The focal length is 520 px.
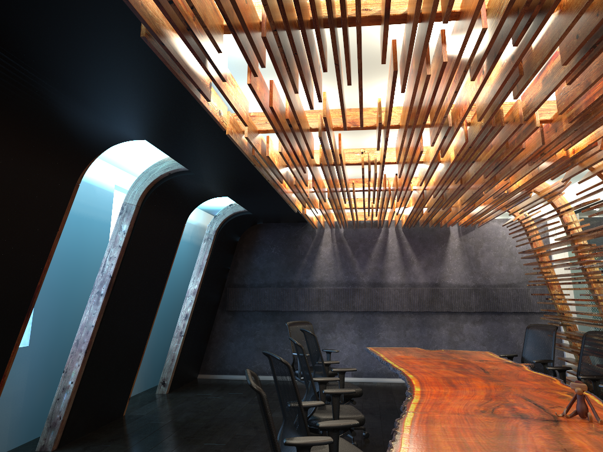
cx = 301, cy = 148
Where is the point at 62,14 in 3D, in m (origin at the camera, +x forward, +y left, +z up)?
(2.70, 1.25, 0.70)

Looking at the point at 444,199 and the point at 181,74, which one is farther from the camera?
the point at 444,199

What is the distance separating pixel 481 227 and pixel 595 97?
7315mm

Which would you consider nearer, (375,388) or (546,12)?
(546,12)

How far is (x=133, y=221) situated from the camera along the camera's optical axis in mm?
6186

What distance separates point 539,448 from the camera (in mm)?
2846

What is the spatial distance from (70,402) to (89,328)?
0.79m

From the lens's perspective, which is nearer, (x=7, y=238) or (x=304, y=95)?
(x=7, y=238)

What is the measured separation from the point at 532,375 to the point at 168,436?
165 inches

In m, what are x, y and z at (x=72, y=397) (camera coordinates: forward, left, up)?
(5.71, 2.53, -2.75)

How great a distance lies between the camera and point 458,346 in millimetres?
9847

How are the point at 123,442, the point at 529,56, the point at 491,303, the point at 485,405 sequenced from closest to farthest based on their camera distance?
the point at 529,56
the point at 485,405
the point at 123,442
the point at 491,303

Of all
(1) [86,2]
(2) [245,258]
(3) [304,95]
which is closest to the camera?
(1) [86,2]

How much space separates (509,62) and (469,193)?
430 centimetres

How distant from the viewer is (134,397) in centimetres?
839

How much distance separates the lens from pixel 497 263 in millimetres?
10158

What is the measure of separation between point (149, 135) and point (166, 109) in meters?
0.74

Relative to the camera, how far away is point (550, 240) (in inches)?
399

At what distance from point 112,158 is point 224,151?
3.09m

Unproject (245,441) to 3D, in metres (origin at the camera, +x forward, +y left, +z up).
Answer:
(5.90, 0.64, -3.35)

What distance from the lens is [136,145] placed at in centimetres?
695

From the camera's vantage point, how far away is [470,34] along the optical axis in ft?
8.63

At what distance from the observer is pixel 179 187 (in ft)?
22.1
